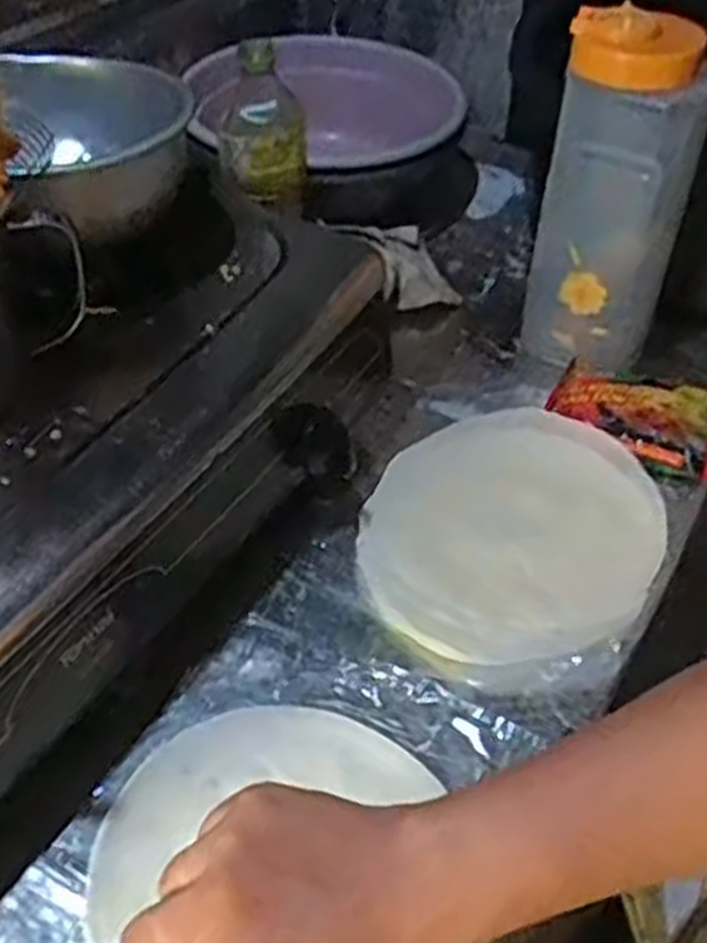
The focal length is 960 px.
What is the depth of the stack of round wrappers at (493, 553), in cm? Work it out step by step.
Edges: (356, 538), (667, 536)
True size ≈ 23.0 cm
Size in the image = √((667 − 356)² + (538 − 536)²) = 311 px
Distance = focal length × true size / size in the image = 960 × 23.0 / 311 = 71.0 cm
